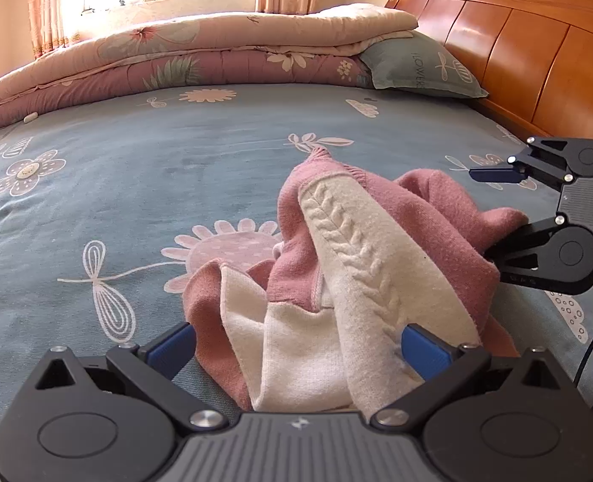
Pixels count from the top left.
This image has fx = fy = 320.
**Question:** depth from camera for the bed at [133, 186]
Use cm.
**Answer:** 38.4cm

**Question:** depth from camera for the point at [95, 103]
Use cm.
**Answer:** 71.5cm

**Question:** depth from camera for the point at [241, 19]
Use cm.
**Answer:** 75.7cm

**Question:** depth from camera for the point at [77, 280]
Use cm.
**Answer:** 25.4cm

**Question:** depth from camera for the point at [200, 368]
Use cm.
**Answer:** 20.9cm

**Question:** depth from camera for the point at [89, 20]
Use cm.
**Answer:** 153.5cm

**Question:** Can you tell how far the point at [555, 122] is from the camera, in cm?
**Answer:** 63.3cm

